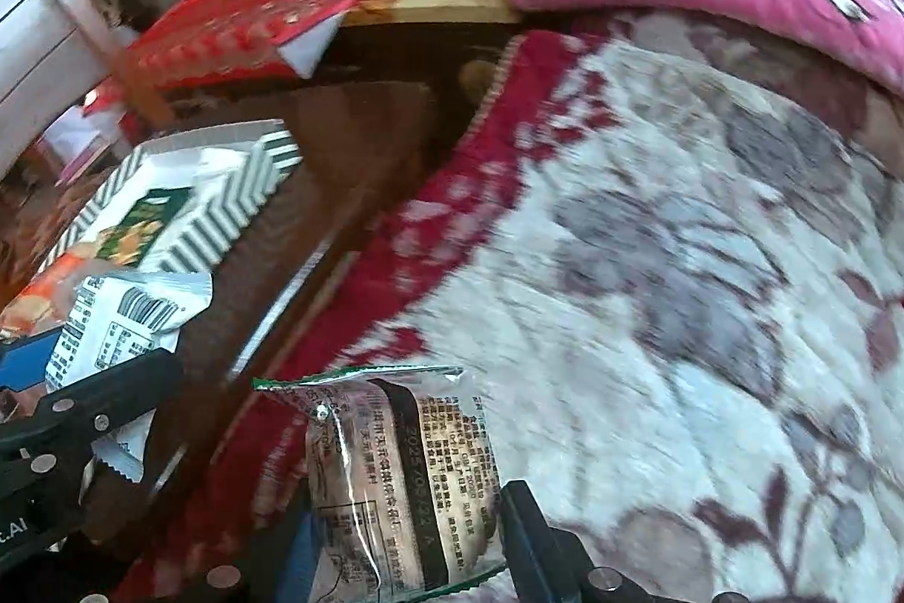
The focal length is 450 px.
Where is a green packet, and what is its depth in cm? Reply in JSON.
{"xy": [397, 443], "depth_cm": 10.8}
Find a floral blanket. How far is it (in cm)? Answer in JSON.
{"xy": [705, 316], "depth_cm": 17.1}
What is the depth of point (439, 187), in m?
0.28
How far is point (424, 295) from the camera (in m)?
0.23
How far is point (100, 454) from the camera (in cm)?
13.0
